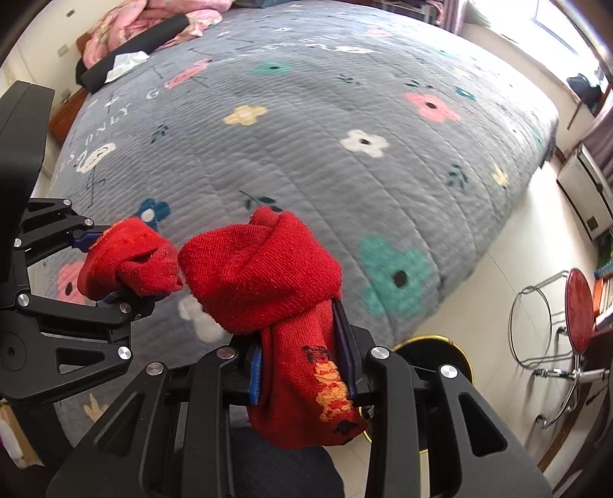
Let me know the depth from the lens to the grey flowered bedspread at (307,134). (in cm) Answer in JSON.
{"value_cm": 24.7}

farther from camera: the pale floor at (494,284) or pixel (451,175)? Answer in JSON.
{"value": "pale floor at (494,284)"}

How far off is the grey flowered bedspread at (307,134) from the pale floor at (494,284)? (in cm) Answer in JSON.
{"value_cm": 82.8}

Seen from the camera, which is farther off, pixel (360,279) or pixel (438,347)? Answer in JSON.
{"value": "pixel (438,347)"}

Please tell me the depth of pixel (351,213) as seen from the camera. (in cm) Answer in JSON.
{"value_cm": 20.7}

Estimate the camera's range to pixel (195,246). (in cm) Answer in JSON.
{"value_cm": 8.3}

